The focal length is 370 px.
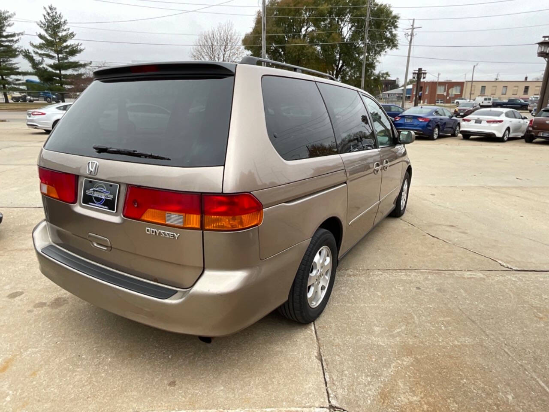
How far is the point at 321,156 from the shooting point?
8.34 ft

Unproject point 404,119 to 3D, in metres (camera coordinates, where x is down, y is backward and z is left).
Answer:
(-3.86, -16.44, -5.82)

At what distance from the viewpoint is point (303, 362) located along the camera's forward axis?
2.32 m

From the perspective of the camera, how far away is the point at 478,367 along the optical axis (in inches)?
92.0

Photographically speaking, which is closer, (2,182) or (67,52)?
(2,182)

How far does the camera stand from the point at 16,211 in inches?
199

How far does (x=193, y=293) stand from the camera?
188cm

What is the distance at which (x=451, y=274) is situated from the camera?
3621 mm

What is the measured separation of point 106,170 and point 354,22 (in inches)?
1709

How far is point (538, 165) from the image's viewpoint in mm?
10703

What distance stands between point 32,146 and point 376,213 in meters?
11.5

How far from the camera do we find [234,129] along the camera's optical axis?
1887 millimetres

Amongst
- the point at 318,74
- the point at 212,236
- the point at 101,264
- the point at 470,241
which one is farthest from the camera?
the point at 470,241

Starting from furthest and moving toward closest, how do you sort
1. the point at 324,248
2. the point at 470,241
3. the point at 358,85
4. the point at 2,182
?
the point at 358,85 > the point at 2,182 > the point at 470,241 > the point at 324,248

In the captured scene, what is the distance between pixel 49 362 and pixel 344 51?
139 feet

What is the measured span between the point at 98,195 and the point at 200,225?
69 cm

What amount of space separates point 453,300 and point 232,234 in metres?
2.27

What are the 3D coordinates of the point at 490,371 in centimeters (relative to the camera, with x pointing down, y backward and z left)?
(104, -231, -136)

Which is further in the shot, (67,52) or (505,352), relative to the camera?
(67,52)

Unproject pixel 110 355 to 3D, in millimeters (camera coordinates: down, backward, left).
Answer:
(947, -2336, 1045)

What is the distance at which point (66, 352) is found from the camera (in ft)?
7.68

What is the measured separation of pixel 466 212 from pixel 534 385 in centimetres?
399

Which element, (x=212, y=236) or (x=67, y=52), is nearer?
(x=212, y=236)
